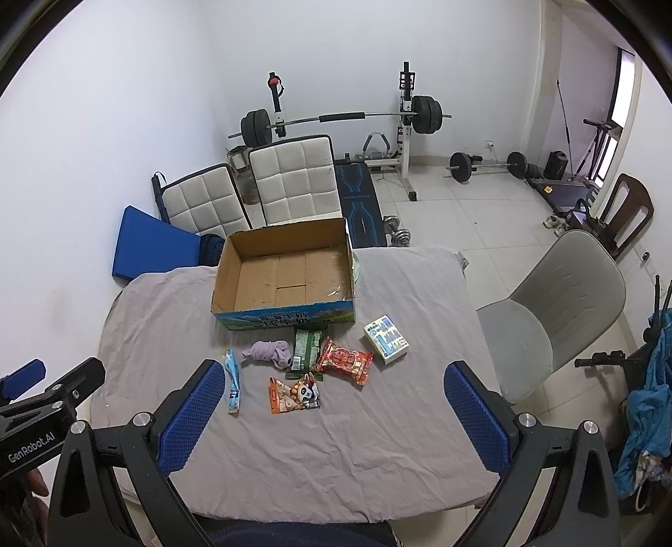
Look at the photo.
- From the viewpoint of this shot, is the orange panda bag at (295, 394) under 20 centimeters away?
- no
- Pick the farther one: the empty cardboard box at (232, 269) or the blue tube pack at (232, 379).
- the empty cardboard box
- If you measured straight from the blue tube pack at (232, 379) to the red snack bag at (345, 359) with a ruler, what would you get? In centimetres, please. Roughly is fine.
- approx. 27 centimeters
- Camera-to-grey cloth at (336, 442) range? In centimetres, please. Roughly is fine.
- approx. 46 centimeters
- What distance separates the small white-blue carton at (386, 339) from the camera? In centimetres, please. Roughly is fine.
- approx. 58 centimeters
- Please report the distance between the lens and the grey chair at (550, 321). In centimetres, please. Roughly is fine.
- approx. 77 centimeters
